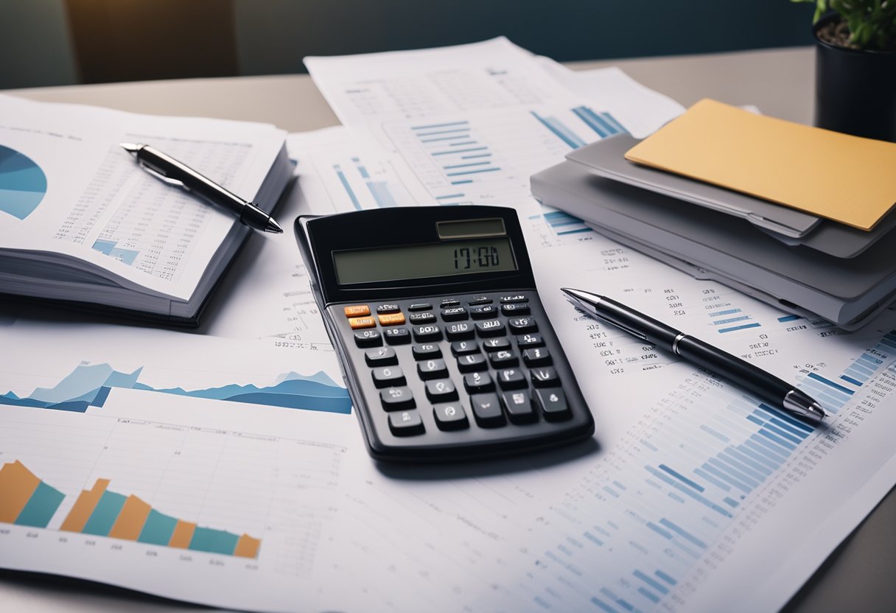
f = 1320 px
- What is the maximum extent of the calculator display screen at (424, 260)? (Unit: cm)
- It comes to about 8 cm.
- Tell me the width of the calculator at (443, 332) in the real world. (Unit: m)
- I'd put it at 0.10 m.
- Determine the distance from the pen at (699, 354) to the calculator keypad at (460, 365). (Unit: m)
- Just about 0.11 m.
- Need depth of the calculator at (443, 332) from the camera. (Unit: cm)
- The depth is 57 cm.
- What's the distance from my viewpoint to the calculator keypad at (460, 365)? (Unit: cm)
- The depth is 55 cm.
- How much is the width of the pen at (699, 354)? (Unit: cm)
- roughly 1 cm
